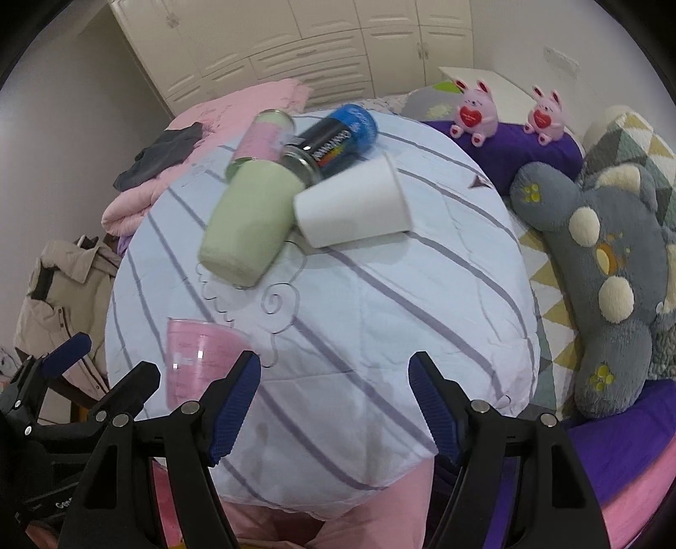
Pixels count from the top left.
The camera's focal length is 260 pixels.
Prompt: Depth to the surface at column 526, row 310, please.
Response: 18.4 cm

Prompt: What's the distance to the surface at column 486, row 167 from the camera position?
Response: 51.1 cm

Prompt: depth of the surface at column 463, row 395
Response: 8.0 cm

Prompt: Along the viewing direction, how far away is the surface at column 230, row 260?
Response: 19.5 cm

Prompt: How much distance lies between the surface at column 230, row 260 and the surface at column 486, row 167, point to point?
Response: 62.3 cm

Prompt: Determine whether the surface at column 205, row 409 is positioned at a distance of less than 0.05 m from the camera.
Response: no

